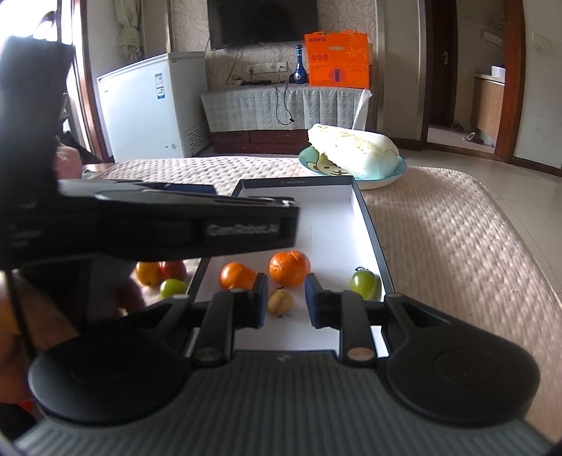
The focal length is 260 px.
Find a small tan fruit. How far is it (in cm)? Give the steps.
Position in the image: (279, 302)
Edge pixels: (269, 313), (290, 292)
Apparent size = √((290 − 269)² + (313 − 292)²) = 30 px
Actual size ≈ 2.7 cm
Distance = focal length × actual size / apparent size = 260 × 2.7 / 30 = 23.4 cm
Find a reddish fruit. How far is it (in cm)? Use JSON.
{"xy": [173, 270], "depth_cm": 26.4}
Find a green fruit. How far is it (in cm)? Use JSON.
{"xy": [365, 282], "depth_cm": 23.1}
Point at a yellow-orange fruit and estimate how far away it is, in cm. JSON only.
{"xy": [147, 274], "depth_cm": 26.1}
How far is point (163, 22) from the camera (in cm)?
180.8
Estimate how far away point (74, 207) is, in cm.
6.6
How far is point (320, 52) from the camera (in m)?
1.445
